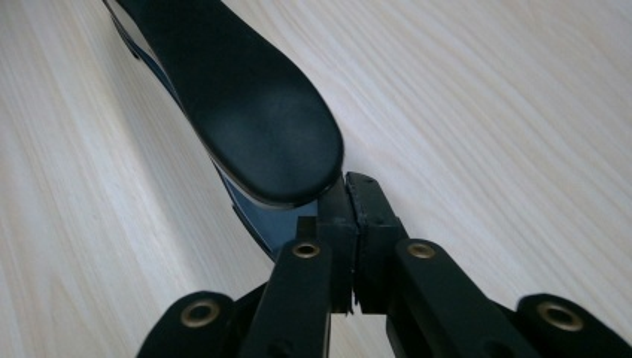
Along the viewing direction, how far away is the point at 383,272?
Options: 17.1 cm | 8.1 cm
8.1 cm

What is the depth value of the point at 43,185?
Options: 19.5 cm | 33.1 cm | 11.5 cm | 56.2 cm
19.5 cm

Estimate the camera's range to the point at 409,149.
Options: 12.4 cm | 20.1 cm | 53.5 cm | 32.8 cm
20.1 cm

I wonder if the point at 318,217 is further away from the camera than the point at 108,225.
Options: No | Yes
No

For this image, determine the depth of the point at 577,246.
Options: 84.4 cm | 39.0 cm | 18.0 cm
18.0 cm

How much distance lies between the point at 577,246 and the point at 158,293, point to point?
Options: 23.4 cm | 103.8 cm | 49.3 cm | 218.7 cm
23.4 cm

